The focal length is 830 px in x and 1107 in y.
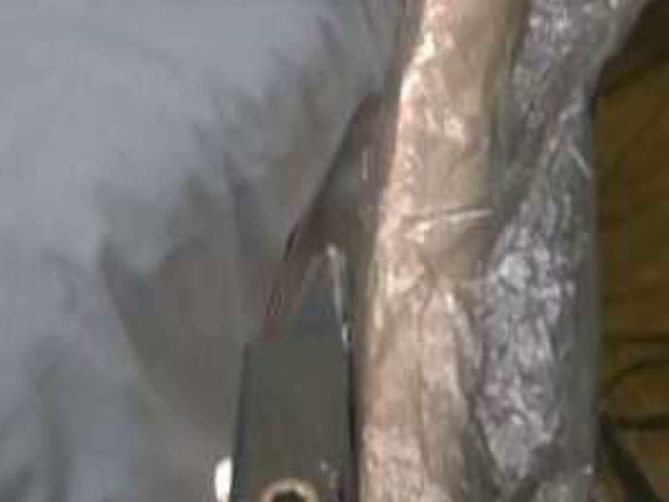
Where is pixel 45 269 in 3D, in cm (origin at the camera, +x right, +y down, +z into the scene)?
(-12.6, 0.6, 35.8)

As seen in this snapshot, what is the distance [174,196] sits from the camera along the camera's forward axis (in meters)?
0.418

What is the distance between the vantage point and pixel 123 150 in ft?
1.361

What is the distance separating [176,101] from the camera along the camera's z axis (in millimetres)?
455

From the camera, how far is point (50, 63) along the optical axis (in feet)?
1.551

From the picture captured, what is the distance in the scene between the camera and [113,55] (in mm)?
482

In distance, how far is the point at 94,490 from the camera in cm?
35.4

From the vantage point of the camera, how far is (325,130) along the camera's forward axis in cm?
53.5

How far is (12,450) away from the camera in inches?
12.87

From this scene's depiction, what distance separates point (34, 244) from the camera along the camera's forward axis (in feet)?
1.191
